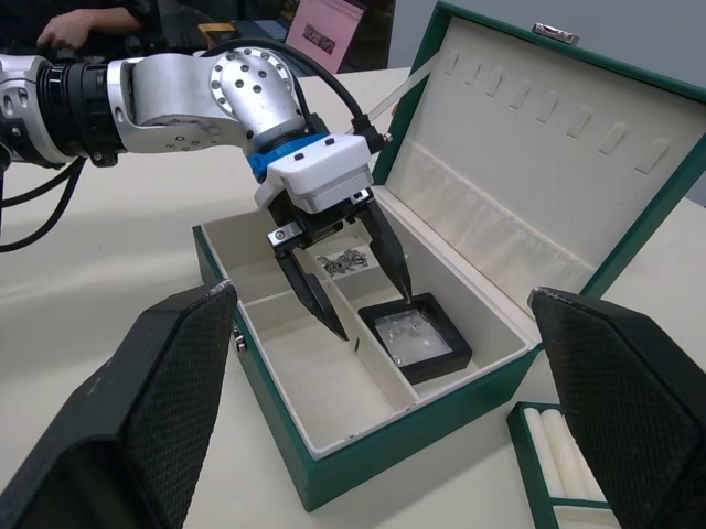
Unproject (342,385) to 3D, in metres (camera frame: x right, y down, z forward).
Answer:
(-0.007, 0.088, 0.312)

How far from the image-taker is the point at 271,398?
0.248 m

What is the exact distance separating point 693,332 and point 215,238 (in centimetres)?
44.6

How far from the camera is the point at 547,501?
251 millimetres

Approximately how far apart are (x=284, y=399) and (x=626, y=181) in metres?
0.234

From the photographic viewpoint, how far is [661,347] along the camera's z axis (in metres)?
0.068

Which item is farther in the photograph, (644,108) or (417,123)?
(417,123)

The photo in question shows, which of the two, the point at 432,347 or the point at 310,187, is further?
the point at 432,347

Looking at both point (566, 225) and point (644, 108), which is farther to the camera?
point (566, 225)

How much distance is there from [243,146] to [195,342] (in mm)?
241

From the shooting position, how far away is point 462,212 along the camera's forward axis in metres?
0.351

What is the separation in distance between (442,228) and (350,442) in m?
0.207

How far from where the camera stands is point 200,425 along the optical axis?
0.254ft

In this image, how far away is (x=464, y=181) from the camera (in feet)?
1.137

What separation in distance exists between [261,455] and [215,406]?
0.696 feet

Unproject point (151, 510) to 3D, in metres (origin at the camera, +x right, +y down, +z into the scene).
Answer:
(-0.029, 0.036, 0.062)

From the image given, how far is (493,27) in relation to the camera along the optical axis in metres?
0.303

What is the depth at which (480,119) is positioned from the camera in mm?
331

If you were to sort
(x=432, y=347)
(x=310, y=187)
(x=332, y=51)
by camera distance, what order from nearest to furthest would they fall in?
(x=310, y=187)
(x=432, y=347)
(x=332, y=51)

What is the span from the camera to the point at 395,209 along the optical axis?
0.392 m

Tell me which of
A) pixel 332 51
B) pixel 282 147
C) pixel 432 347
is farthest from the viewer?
pixel 332 51

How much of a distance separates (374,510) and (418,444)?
0.047 m

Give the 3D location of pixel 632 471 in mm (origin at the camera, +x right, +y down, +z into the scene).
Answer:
(45, 33, 68)
